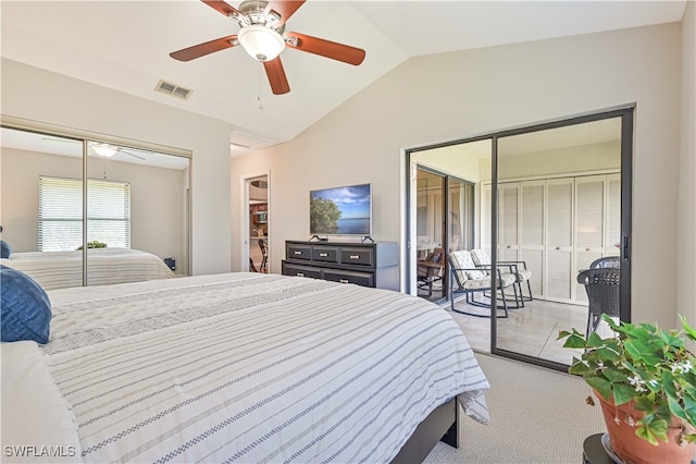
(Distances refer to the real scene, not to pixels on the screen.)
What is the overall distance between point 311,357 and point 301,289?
1005 mm

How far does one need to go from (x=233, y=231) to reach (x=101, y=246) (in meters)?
2.69

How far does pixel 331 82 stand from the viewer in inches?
147

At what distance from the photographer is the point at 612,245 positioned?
2576 millimetres

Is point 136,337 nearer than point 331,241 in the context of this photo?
Yes

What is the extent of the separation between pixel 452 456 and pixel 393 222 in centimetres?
250

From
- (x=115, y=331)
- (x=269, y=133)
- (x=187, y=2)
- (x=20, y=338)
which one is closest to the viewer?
(x=20, y=338)

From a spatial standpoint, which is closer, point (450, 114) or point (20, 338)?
point (20, 338)

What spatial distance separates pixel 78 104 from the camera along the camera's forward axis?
9.41ft

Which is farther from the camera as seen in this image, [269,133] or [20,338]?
[269,133]

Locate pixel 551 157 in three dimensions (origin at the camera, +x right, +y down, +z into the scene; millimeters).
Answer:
(2002, -731, 3027)

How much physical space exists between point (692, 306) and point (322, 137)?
4.00m

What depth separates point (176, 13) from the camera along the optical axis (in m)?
2.45

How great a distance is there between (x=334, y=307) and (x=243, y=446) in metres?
0.82

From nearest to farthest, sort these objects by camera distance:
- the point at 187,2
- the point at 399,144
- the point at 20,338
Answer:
the point at 20,338
the point at 187,2
the point at 399,144

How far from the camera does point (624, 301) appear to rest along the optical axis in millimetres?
2391

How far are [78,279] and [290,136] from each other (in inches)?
123

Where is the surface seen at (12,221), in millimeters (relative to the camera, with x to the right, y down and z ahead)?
(-2846, -88, 2615)

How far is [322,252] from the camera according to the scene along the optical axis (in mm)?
3906

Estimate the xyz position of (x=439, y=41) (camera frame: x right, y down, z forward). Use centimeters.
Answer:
(90, -186, 302)

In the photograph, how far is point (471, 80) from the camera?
3078 mm

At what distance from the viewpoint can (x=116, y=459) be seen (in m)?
0.56

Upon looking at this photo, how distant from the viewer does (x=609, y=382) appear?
2.42 feet
